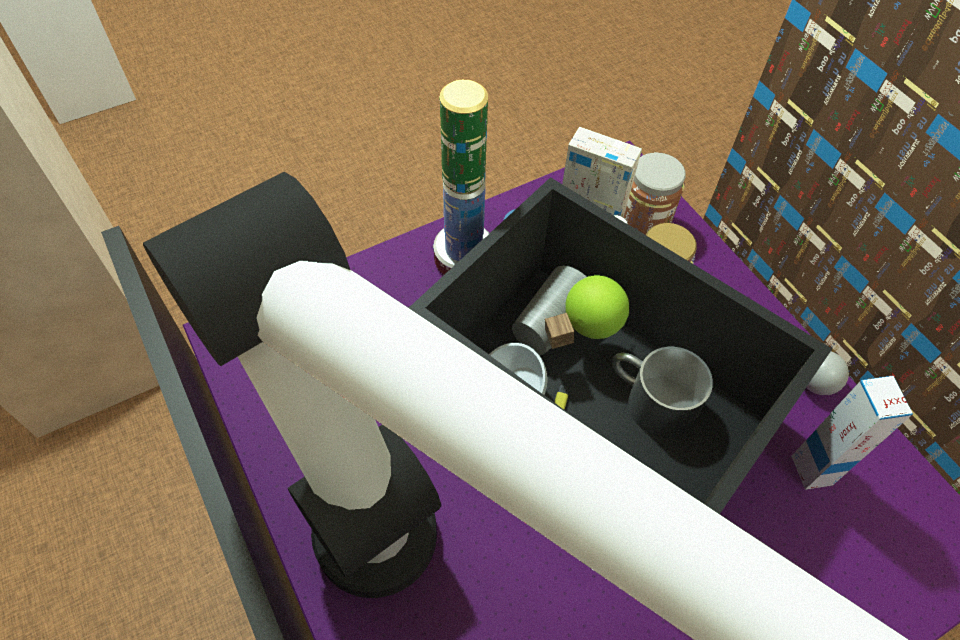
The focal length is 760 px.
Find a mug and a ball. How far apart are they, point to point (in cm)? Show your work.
Mug: pixel (668, 385), depth ≈ 97.5 cm
Ball: pixel (830, 376), depth ≈ 93.7 cm
Gap across the image ≈ 19.0 cm
Depth gap = 97.5 - 93.7 = 3.8 cm
Straight-line distance = √(gap across the image² + depth gap²) = √(19.0² + 3.8²) = 19.4 cm
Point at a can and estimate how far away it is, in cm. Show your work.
Pixel: (463, 221)
Opposite edges: (444, 222), (483, 222)
Size in the image = 483 - 444 = 39 px
Actual size ≈ 5.0 cm
Distance from the camera = focal length × actual size / size in the image = 760 × 5.0 / 39 = 97.4 cm
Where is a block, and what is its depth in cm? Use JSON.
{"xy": [559, 330], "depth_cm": 91.3}
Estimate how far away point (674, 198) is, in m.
1.03
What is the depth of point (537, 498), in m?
0.51
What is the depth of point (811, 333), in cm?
145.5
